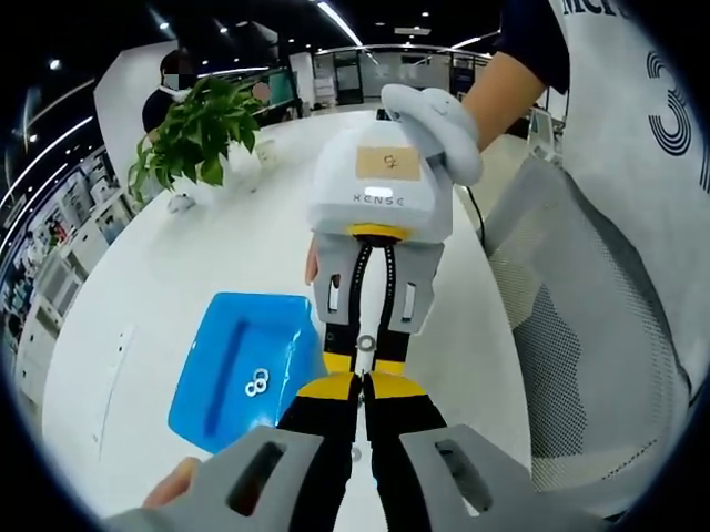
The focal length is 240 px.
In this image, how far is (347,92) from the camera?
4947mm

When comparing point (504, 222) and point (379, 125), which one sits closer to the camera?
point (379, 125)

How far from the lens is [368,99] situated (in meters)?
5.01

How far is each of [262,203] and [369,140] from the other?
470mm

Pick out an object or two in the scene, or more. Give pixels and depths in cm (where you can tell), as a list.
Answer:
- small ring (365, 343)
- potted plant (201, 126): 33.3 cm

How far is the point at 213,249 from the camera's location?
0.39m

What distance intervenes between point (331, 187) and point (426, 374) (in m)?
0.20

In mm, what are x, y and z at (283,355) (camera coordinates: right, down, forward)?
(-83, 95, 233)

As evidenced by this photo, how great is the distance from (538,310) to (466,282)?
0.11 metres

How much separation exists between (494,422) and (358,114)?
1.54 meters

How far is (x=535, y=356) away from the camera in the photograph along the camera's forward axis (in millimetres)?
217

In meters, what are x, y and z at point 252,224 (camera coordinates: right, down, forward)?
(-0.215, -0.087, 0.431)

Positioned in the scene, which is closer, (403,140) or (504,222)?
(403,140)

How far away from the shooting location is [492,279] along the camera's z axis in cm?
28.2

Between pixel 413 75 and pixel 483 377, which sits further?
pixel 413 75

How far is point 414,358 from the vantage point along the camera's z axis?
0.729 feet

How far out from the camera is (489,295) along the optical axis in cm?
26.5

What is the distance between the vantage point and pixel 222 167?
0.44 metres
